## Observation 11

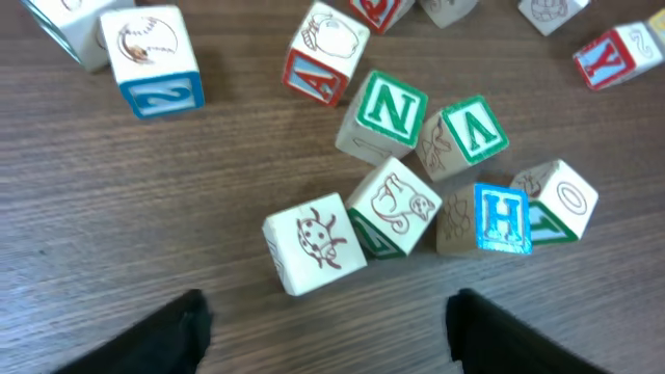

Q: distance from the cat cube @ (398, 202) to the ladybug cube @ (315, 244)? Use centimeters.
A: Roughly 3.8 cm.
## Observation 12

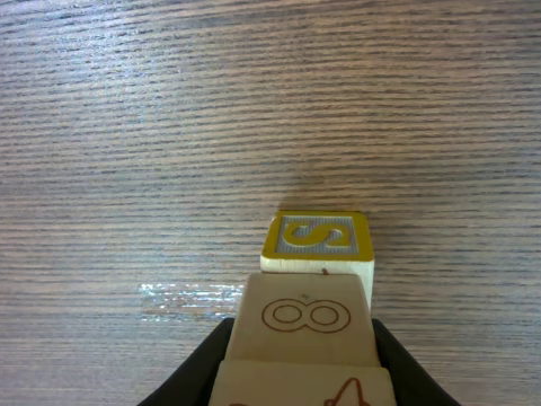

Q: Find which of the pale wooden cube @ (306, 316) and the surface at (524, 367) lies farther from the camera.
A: The surface at (524, 367).
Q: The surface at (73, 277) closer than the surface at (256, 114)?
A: No.
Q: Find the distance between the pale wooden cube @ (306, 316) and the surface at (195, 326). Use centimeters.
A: Roughly 8.3 cm.
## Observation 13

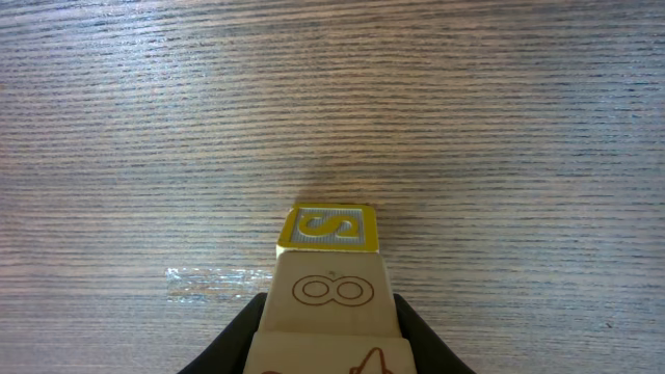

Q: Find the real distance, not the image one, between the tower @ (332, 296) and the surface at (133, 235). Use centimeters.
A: Roughly 9.7 cm.
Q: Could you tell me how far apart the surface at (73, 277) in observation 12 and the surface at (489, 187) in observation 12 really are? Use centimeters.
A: Roughly 15.4 cm.
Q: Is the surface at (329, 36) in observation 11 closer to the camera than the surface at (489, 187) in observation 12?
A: No.
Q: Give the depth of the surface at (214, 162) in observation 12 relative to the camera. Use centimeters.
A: Roughly 12.0 cm.
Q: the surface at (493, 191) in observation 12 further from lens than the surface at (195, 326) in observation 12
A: No.
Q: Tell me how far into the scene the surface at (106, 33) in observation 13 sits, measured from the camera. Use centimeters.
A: Roughly 10.5 cm.
